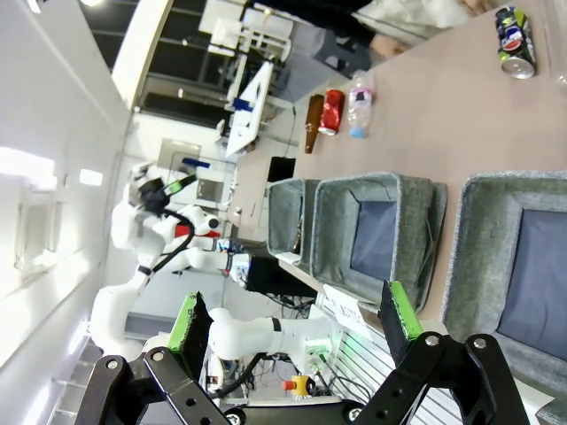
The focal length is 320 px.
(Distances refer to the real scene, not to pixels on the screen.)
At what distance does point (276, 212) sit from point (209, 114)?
4411mm

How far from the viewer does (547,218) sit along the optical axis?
258 millimetres

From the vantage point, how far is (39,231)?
8.056 feet

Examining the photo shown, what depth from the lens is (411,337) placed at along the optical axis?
99 mm

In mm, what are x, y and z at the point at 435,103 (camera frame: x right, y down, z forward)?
(257, -194, 461)

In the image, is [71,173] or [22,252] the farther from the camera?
[71,173]

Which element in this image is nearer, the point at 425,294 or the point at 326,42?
the point at 425,294

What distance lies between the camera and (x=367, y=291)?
22.42 inches

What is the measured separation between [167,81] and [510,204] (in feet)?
17.312

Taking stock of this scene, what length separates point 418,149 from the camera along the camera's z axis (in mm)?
503

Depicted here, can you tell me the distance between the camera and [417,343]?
0.302 ft

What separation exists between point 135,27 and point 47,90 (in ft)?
9.436

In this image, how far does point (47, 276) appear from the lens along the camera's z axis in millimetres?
2677

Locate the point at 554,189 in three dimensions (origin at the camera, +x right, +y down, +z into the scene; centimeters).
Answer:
(25.6, -3.0, 21.9)

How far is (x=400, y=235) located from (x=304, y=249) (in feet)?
1.186

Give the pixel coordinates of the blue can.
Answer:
[515,42]

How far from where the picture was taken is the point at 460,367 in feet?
0.274

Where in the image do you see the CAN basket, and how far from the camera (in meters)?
(479, 257), 0.313 meters

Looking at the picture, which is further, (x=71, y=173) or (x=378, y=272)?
(x=71, y=173)
